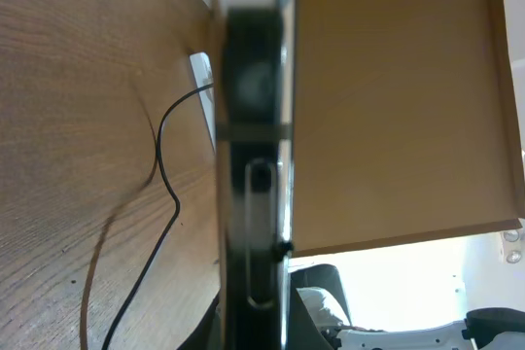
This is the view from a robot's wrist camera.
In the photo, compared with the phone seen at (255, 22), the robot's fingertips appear lower.
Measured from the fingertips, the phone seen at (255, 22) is 7 cm away.
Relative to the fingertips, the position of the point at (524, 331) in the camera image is lower.
